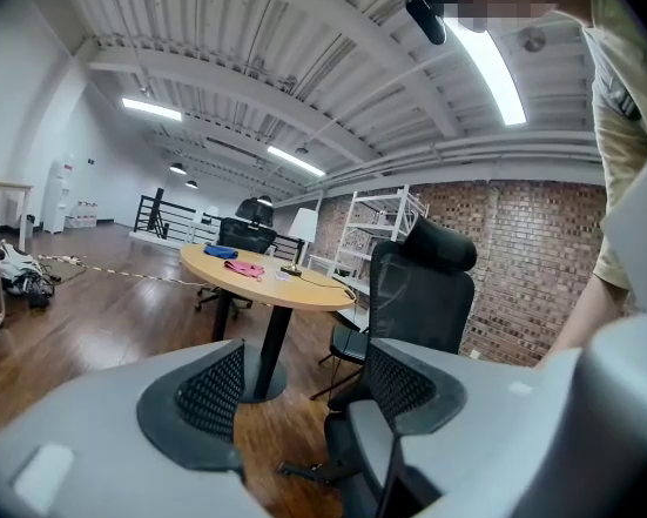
**Please tell me whether the chair at (420, 291) or point (365, 179) is farther from the camera.**
point (365, 179)

**What's the distance from my viewpoint to point (469, 226)?**
1.83 metres

**How far away does point (371, 126) sit from the point where this was shot?**
2.32 metres

